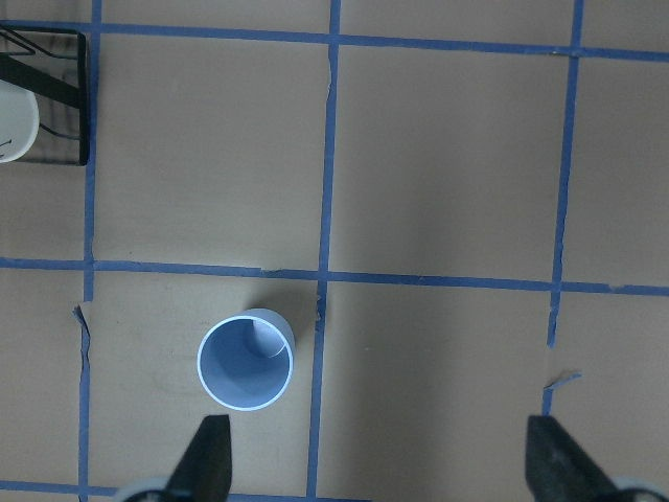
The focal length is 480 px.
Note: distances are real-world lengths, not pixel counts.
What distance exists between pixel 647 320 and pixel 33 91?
2.025 ft

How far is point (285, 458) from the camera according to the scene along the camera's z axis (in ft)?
1.666

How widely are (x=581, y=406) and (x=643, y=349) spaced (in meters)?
0.087

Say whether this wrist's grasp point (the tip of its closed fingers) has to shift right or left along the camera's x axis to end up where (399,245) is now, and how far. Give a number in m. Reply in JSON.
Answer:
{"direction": "right", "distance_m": 0.052}

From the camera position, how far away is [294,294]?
50.0cm

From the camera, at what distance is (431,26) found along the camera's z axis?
0.486m

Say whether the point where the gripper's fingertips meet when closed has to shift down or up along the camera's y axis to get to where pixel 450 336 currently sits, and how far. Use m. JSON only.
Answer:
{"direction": "down", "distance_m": 0.029}

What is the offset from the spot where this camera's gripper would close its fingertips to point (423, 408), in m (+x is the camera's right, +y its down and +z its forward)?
(0.078, 0.105, 0.345)

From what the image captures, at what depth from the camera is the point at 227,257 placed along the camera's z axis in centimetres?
49.7

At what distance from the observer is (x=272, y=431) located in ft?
1.662

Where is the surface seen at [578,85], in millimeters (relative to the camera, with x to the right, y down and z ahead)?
(244, -170, 490)

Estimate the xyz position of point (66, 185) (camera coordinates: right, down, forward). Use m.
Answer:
(-0.275, -0.068, 0.493)

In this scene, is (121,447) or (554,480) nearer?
(554,480)

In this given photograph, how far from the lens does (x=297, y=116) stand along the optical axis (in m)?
0.490

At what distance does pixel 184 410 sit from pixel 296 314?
0.506 ft

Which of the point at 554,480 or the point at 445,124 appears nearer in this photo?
the point at 554,480

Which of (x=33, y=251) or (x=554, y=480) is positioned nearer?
(x=554, y=480)

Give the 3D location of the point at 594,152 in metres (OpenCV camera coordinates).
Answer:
(0.262, -0.103, 0.493)

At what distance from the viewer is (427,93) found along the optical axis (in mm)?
490

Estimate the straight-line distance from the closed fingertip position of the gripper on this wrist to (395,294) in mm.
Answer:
343

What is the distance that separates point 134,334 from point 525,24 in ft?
1.664

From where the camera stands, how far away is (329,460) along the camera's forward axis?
0.508 metres

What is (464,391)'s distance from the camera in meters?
0.505

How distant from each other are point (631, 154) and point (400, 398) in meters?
0.345

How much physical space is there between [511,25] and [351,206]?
242mm
